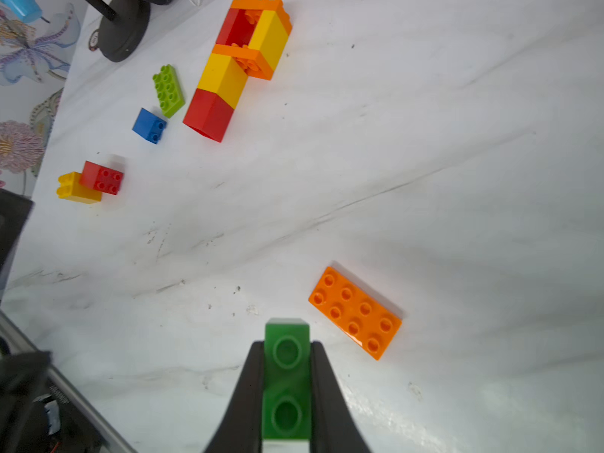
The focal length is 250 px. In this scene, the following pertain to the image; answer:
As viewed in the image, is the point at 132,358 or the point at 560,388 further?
the point at 132,358

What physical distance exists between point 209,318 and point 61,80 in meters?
0.599

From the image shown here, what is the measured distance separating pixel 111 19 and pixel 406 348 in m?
0.571

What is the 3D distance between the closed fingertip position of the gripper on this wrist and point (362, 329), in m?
0.113

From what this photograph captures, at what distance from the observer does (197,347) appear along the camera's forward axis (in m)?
0.256

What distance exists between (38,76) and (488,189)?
75.0 cm

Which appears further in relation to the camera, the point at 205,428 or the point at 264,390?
the point at 205,428

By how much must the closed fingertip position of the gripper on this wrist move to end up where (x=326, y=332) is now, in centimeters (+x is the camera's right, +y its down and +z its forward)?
(2.5, 3.3, 11.5)

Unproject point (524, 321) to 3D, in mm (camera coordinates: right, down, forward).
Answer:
(137, 54, 168)

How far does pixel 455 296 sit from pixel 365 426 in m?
0.109

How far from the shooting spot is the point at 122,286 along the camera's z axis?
310 mm

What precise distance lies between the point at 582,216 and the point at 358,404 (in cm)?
18.4

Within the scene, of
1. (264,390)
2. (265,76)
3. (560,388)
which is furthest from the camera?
(265,76)

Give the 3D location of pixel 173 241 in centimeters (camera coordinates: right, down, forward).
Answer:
(-15.1, 1.6, 28.7)

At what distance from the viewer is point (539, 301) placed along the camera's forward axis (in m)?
0.167

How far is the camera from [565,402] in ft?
0.518

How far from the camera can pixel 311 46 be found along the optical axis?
25.0 centimetres

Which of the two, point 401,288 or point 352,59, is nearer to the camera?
point 401,288

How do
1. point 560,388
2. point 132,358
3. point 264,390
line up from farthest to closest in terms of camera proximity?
1. point 132,358
2. point 560,388
3. point 264,390

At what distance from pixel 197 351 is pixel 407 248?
0.220 m

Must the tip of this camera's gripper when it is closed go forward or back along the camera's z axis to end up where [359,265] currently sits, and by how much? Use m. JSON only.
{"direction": "forward", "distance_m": 0.111}

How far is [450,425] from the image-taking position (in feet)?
0.575

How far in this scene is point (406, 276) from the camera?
7.68 inches

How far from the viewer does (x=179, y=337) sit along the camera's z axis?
0.873 ft

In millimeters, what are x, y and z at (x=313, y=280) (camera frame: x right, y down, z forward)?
(9, 43, 220)

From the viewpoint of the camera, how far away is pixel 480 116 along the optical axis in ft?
0.622

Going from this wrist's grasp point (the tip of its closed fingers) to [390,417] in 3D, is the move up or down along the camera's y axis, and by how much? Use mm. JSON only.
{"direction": "down", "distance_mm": 78}
